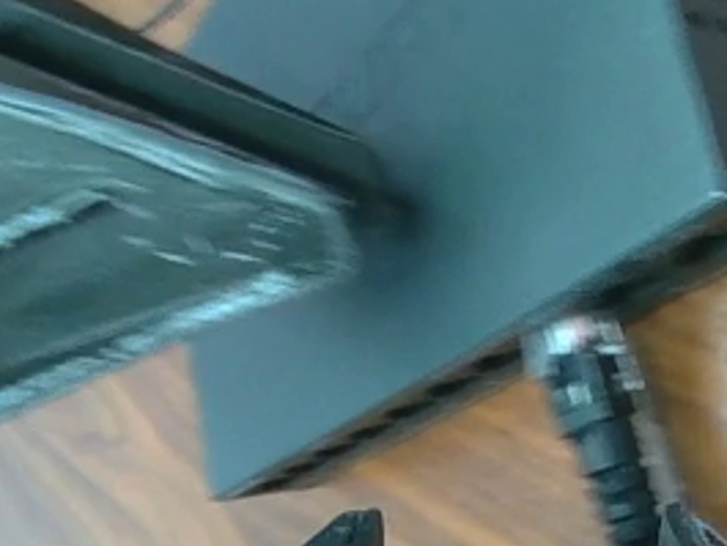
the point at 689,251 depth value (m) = 0.133
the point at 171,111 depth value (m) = 0.180
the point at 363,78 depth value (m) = 0.185
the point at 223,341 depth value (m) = 0.234
